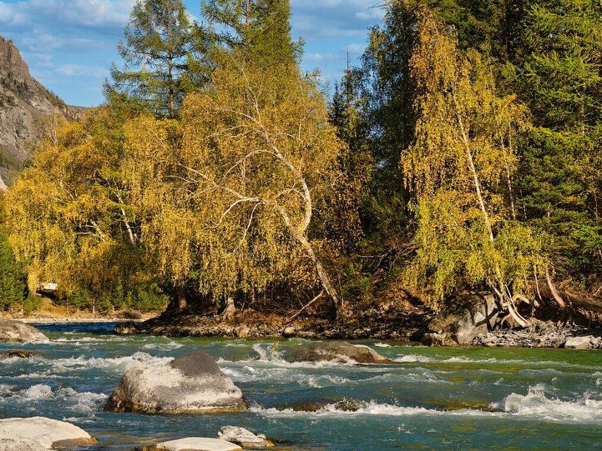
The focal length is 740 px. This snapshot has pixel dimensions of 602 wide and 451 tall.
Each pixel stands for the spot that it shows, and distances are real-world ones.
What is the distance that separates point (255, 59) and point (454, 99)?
58.3 ft

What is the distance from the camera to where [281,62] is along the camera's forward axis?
41.3 m

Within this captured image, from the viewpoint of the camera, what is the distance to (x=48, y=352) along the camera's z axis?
24.7m

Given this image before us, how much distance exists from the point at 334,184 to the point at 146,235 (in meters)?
8.51

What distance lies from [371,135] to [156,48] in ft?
52.9

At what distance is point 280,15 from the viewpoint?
49.1m

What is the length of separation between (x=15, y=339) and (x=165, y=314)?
31.3 feet

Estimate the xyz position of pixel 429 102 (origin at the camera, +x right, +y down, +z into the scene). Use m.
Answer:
(4.85, -4.69, 28.35)

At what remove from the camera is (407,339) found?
1104 inches

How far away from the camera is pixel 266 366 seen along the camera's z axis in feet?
64.8

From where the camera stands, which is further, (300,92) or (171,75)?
(171,75)

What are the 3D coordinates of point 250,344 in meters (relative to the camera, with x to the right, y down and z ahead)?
(-1.84, 4.26, 26.54)

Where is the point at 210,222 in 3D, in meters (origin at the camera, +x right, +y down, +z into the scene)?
(-3.71, -0.11, 30.24)

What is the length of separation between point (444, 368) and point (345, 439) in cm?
823

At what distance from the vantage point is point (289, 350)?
858 inches

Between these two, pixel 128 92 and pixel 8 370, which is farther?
pixel 128 92

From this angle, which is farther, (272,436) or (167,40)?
(167,40)

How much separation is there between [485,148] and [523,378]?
1286 centimetres

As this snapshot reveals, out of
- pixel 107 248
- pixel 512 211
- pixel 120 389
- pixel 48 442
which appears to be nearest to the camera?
pixel 48 442

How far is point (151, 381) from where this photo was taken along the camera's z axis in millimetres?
13685

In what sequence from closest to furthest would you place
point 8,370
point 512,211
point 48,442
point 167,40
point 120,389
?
point 48,442, point 120,389, point 8,370, point 512,211, point 167,40

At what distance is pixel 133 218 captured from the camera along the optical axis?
37949 millimetres

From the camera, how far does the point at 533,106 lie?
3289 cm
